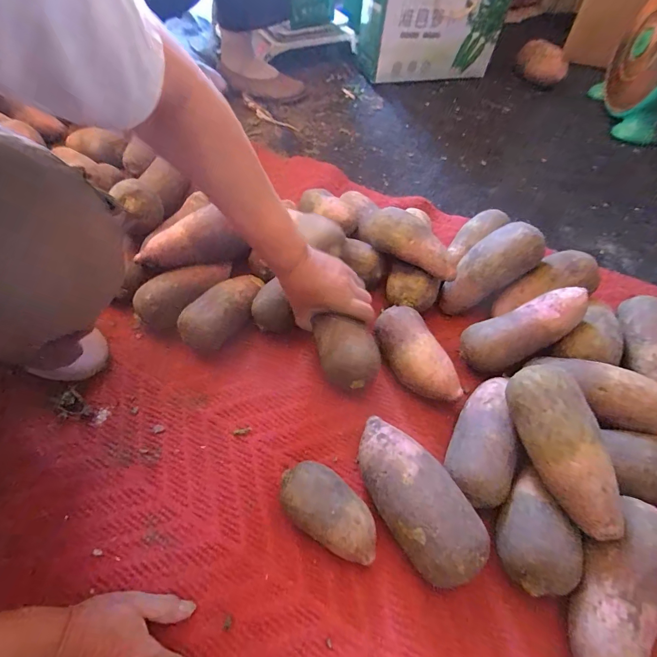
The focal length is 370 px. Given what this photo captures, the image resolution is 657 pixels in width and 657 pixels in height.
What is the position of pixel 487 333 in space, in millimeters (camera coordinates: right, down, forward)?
(206, 6, 476)

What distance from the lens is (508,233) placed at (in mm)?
508

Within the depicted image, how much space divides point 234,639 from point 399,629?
157 mm

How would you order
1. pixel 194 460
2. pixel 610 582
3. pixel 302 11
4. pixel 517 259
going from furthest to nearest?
pixel 302 11, pixel 517 259, pixel 194 460, pixel 610 582

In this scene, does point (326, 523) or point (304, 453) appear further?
point (304, 453)

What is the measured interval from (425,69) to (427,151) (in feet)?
1.100

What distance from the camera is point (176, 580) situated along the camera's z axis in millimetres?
372

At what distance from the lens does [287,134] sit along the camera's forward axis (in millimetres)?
852

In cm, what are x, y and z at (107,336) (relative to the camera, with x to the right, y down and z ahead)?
(-32.5, 1.1, 54.0)

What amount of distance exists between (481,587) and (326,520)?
173 millimetres

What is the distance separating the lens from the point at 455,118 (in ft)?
2.974

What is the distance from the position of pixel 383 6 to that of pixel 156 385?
3.244ft

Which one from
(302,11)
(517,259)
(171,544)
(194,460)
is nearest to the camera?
(171,544)

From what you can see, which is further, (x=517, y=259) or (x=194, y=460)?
(x=517, y=259)

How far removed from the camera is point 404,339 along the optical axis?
47.5 cm

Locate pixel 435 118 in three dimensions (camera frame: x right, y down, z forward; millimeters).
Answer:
(267, -521, 914)

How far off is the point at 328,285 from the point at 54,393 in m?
0.381

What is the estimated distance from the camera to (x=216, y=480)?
0.431 meters

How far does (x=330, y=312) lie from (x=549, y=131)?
0.841 metres

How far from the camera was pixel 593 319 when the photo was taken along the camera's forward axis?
18.73 inches

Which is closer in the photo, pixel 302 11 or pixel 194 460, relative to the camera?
pixel 194 460

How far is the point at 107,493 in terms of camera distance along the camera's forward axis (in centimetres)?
42.0

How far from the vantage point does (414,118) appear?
91.4 cm
